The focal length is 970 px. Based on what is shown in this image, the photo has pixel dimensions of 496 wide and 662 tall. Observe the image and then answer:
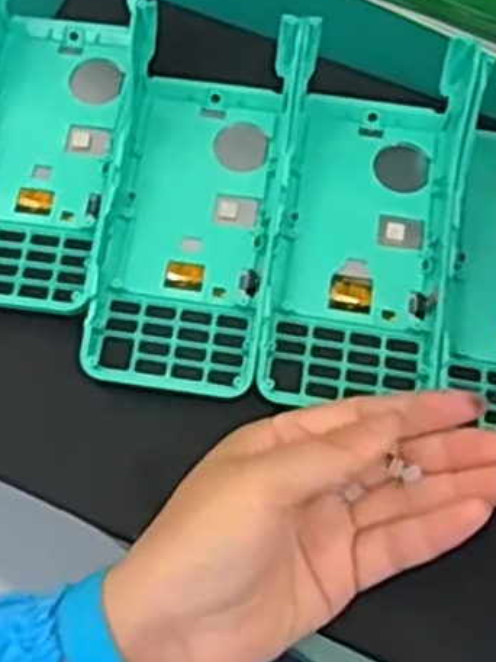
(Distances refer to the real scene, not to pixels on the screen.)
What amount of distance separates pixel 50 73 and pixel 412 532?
273 mm

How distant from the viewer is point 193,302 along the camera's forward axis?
0.432m

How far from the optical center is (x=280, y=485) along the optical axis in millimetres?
349

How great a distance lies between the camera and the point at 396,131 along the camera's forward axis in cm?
46.1

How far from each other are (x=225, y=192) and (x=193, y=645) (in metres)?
0.200

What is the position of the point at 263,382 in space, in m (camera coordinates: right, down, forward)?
(0.006, 0.020, 0.408)

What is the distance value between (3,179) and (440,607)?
0.265 m

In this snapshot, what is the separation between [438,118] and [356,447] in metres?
0.180

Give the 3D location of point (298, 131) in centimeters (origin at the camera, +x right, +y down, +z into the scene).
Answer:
(2.4, -9.4, 45.2)

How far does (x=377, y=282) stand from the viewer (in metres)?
0.436

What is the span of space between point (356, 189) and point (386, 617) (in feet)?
0.603

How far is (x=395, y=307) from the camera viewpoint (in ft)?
1.420

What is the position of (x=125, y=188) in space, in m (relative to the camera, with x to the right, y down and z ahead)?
(-0.057, -0.066, 0.443)

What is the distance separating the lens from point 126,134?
0.443 m

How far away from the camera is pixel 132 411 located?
1.386ft

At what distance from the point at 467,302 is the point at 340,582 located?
0.444 feet

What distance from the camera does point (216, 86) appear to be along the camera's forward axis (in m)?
0.461

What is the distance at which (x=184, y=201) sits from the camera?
1.459 feet
